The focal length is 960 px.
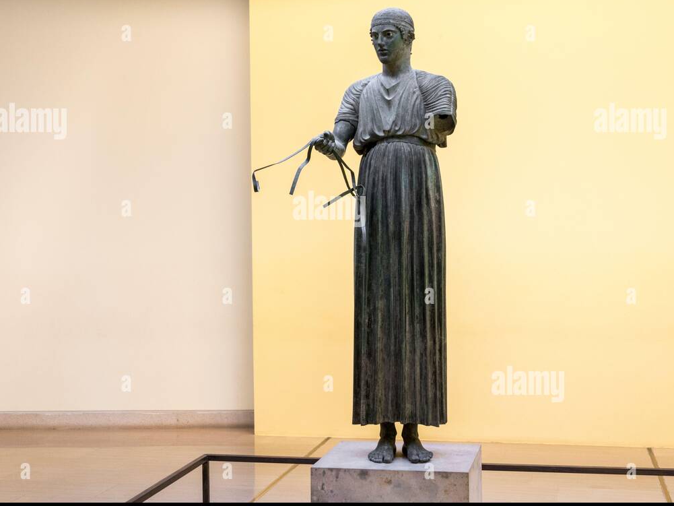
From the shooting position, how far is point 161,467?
6455mm

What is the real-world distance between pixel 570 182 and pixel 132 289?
3.70 metres

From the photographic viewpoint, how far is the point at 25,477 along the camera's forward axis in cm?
621

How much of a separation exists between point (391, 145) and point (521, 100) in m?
3.49

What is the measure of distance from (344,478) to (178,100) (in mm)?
4908

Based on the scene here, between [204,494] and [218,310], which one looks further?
[218,310]

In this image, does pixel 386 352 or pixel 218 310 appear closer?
pixel 386 352

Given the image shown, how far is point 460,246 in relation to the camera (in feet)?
24.3

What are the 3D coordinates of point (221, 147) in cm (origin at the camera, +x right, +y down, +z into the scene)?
(-97, -89, 804)

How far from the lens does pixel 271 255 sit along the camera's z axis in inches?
301

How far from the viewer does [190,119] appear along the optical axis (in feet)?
26.4

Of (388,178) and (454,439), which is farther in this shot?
(454,439)

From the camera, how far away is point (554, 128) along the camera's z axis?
728 centimetres

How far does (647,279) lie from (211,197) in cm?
356

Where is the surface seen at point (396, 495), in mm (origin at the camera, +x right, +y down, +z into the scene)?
(238, 974, 3853)

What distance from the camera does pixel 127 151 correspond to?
8085 mm

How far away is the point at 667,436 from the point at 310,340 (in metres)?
2.78

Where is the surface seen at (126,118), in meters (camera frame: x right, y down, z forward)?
(-1.79, -1.14, 8.09)

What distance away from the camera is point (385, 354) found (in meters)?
4.06

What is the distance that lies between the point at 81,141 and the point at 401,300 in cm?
490

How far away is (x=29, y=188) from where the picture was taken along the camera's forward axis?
8.17 m
